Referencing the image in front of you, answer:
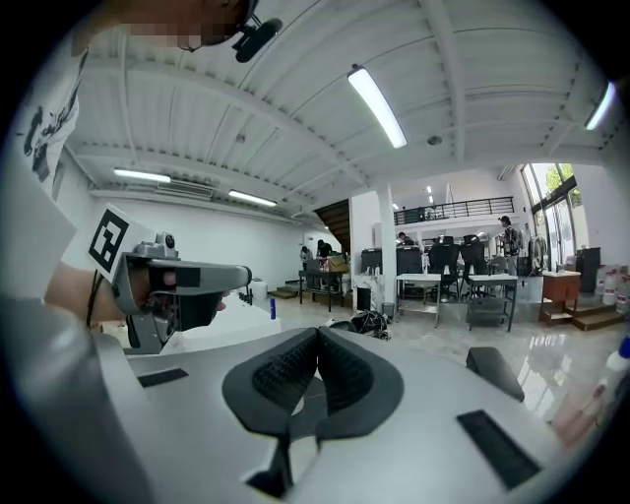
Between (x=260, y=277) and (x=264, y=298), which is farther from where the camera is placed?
(x=260, y=277)

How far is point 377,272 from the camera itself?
293.2 centimetres

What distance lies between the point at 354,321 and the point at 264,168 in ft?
11.565

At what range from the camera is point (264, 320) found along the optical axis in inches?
52.38

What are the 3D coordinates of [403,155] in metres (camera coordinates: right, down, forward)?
(1.683, -1.899, 2.358)

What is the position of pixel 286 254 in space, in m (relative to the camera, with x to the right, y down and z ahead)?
(-1.201, 0.085, 5.946)

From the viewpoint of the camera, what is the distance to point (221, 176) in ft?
8.898

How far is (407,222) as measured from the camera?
831.5 cm

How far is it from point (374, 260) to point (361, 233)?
1.028 metres

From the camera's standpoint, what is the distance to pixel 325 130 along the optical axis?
6.418 ft

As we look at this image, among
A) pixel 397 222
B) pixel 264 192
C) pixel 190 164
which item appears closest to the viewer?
pixel 190 164

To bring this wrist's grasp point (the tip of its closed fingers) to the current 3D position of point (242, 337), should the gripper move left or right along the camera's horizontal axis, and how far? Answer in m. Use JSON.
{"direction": "left", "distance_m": 0.627}

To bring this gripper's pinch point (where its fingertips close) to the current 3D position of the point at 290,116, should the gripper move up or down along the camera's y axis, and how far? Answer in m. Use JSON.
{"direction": "up", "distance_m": 1.986}

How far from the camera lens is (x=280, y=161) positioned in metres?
2.743

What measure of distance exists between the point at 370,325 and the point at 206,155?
4.233 m

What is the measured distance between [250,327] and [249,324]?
0.057 metres

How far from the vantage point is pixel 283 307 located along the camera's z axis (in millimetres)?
3816

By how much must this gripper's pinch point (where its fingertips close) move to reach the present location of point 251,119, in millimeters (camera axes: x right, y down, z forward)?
(-944, -1996, 1536)

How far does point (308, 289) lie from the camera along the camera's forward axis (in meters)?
4.313

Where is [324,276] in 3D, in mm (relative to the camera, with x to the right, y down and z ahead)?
(204, 630, 3903)

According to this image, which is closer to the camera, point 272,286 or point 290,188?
point 290,188

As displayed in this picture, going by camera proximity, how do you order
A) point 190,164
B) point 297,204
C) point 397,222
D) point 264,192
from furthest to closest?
point 397,222, point 297,204, point 264,192, point 190,164

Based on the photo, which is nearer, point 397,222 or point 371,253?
point 371,253

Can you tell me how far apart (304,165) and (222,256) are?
12.059 ft

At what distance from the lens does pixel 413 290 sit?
2.841m

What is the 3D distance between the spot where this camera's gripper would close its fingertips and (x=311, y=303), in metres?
4.304

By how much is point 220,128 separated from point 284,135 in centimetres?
105.7
